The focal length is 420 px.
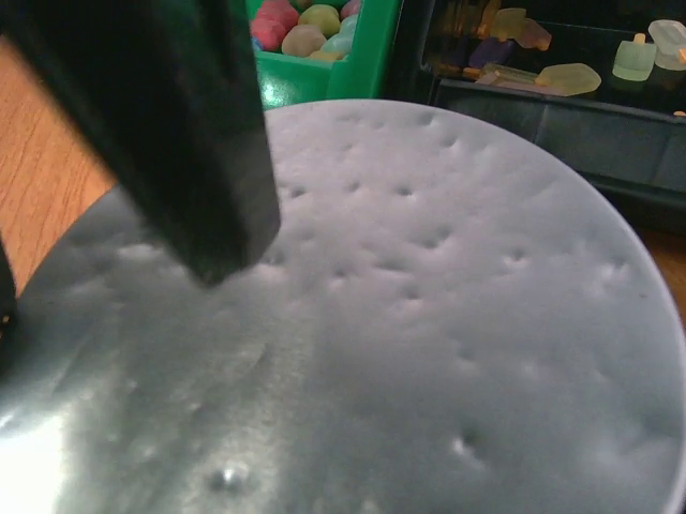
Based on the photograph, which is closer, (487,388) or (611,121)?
(487,388)

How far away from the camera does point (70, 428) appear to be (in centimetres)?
4.6

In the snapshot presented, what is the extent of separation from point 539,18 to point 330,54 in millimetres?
124

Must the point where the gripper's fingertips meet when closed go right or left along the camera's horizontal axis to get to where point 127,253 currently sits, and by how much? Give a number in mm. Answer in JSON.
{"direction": "left", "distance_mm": 33}

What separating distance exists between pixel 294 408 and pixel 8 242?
159 millimetres

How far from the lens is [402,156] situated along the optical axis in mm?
68

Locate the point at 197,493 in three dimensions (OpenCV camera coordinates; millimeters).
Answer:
(-14, 23, 41)

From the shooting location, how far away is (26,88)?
0.724 ft

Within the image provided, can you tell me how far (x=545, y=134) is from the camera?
0.369 feet

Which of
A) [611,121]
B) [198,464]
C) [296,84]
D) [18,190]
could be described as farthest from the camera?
[18,190]

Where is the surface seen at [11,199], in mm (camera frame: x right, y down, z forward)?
(-133, -23, 166)

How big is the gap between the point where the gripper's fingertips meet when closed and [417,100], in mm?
84

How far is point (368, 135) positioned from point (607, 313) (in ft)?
0.147

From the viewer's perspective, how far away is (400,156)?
68mm

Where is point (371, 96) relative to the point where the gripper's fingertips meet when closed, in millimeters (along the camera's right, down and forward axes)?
(7, -80, 26)

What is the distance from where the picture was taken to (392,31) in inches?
4.65

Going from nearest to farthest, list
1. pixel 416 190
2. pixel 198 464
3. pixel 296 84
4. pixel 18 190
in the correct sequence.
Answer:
pixel 198 464, pixel 416 190, pixel 296 84, pixel 18 190

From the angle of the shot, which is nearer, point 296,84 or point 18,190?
point 296,84

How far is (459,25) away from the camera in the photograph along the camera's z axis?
0.532 ft

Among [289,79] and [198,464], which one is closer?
[198,464]

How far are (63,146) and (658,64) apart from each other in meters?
0.276

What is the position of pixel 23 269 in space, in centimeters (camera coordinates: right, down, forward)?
(-11.0, 0.4, 14.3)

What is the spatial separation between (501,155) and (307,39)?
0.174 meters

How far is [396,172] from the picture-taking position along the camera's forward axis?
0.066m

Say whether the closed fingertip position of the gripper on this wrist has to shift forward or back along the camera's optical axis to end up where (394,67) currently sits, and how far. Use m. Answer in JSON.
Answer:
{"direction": "forward", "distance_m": 0.024}

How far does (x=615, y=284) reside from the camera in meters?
0.051

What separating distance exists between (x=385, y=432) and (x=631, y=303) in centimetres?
3.3
